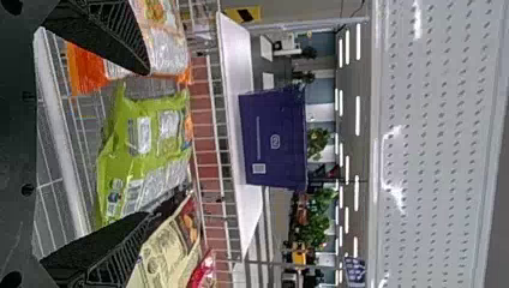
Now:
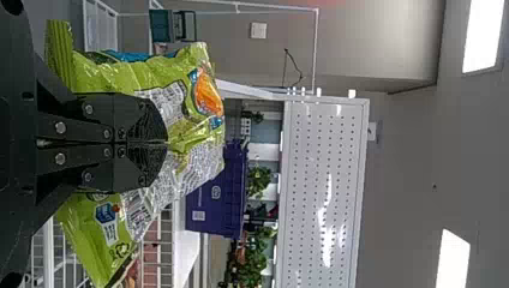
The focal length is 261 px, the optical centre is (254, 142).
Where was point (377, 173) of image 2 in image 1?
hidden
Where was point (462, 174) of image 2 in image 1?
out of view
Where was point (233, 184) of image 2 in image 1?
[294, 131]
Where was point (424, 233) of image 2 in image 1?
out of view
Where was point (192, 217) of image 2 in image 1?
[252, 171]
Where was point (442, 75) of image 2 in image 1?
out of view
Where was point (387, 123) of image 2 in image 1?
hidden
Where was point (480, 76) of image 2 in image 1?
out of view
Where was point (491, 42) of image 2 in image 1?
out of view
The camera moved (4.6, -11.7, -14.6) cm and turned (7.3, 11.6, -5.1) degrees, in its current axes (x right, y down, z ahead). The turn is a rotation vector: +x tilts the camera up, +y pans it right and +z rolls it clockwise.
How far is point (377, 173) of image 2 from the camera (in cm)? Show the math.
Same point in image 1: hidden, so can't triangulate
Estimated depth ≈ 326.0 cm
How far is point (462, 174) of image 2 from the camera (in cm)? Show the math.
Same point in image 1: out of view, so can't triangulate
Estimated depth ≈ 188.4 cm
